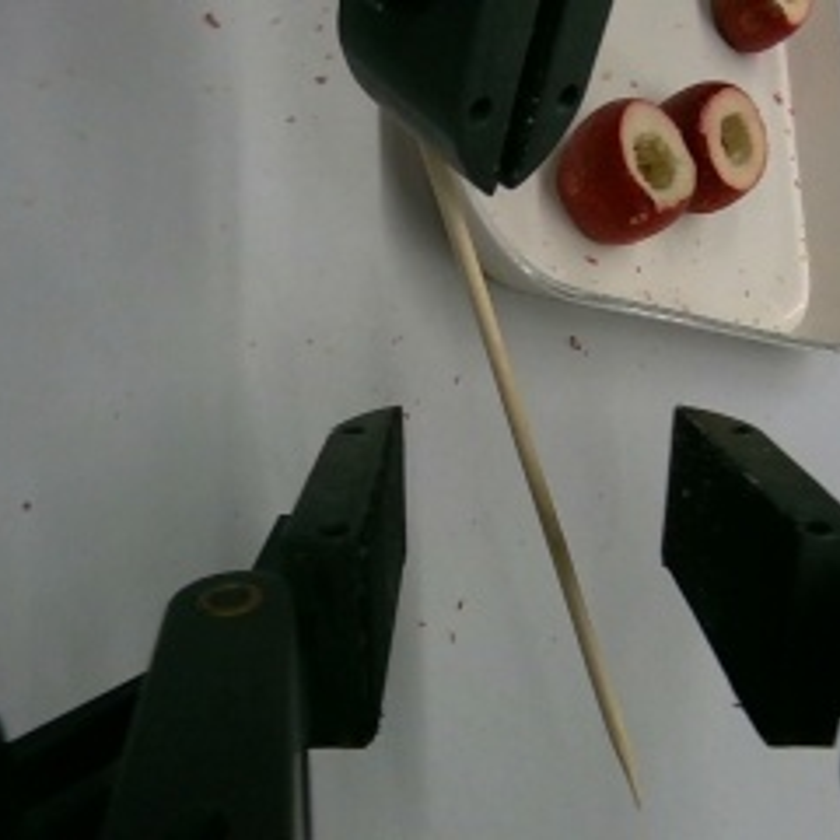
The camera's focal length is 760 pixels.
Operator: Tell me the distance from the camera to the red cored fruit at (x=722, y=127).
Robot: roughly 7.6 inches
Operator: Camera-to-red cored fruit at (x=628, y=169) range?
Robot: roughly 6.3 inches
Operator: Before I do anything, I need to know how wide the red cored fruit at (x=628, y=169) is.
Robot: roughly 1.2 inches
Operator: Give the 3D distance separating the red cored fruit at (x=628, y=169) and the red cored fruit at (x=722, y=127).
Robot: roughly 2.0 inches
